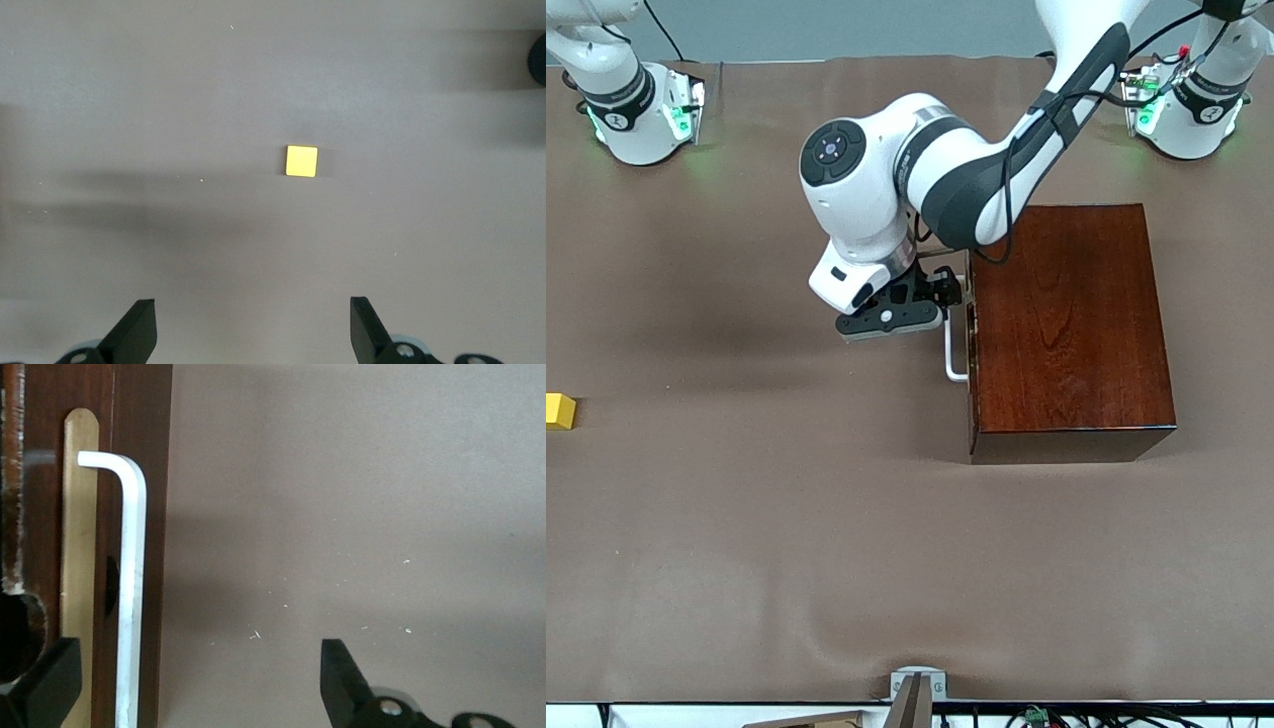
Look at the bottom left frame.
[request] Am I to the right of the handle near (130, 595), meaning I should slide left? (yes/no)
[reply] yes
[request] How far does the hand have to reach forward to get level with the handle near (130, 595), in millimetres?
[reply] around 32 mm
